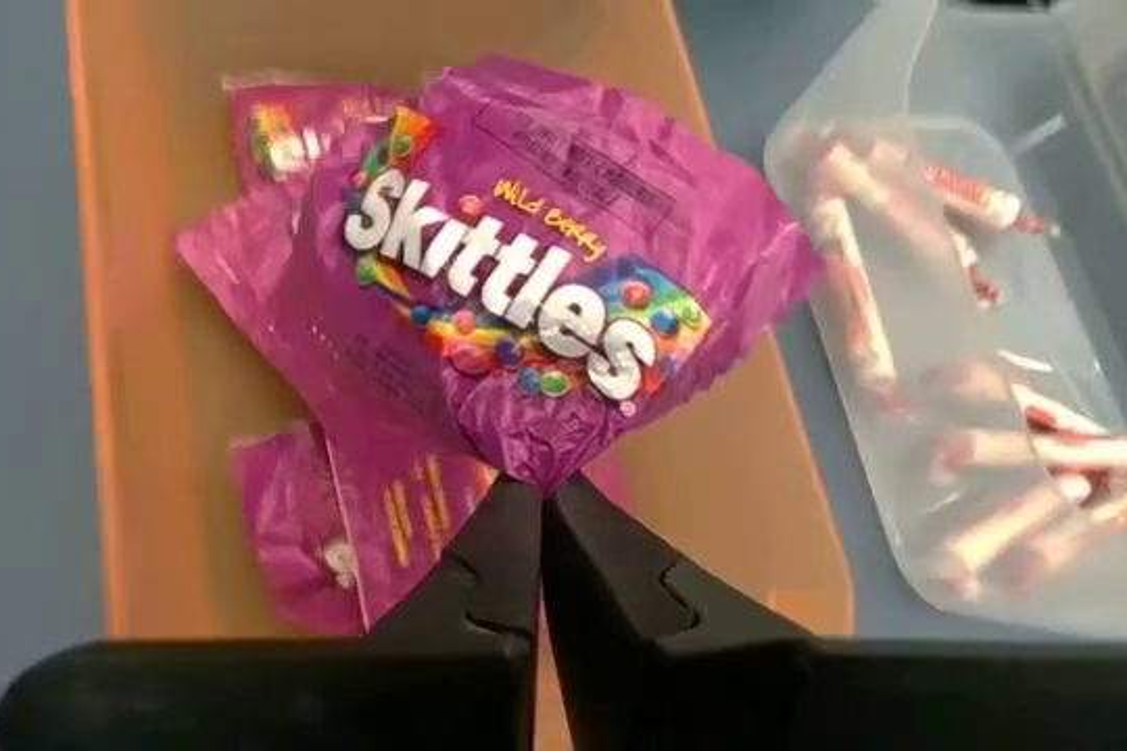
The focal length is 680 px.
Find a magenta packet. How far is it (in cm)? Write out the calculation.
Position in the image: (547, 261)
Edge pixels: (396, 112), (637, 427)
Apparent size = √((637 - 396)² + (427 - 112)²) = 397 px
Physical size ≈ 6.4 cm
Distance from the camera = focal length · physical size / apparent size = 680 · 6.4 / 397 = 11.0 cm
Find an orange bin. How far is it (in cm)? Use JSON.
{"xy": [190, 393], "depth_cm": 16.6}
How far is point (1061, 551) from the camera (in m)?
0.191
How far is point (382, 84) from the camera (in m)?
0.196
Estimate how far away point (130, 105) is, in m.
0.151
